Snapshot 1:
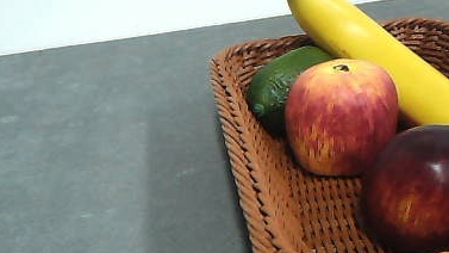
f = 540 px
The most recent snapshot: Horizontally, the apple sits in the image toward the right.
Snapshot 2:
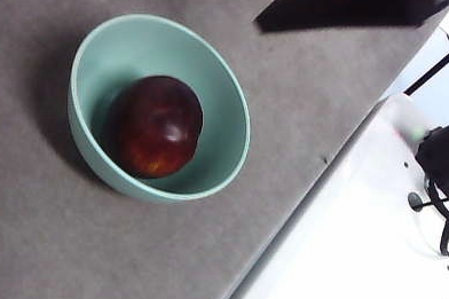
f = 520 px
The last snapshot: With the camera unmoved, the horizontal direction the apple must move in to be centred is right.
